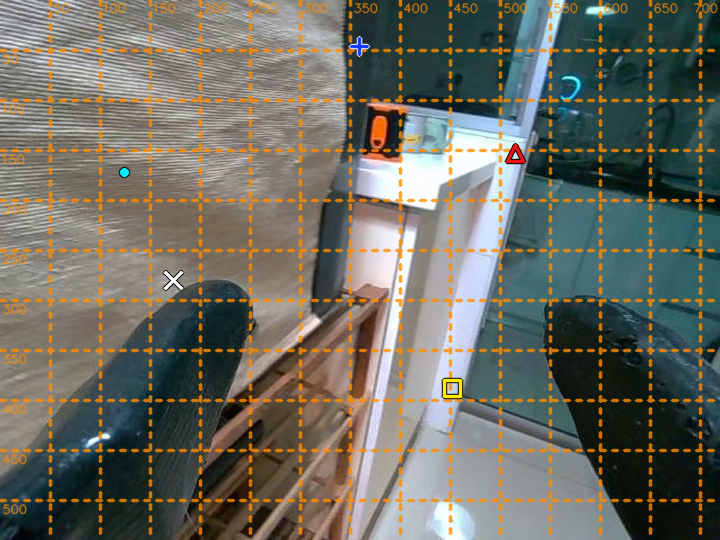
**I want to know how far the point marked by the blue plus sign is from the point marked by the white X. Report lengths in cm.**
About 28.0 cm.

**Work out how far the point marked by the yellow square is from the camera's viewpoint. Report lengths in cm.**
Looks like 119.7 cm.

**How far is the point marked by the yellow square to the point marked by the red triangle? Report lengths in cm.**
About 61.8 cm.

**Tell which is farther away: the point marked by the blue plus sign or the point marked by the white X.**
Looks like the point marked by the blue plus sign.

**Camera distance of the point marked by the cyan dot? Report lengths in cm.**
It's 20.8 cm away.

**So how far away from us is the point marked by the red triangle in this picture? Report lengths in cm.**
About 100.5 cm from the camera.

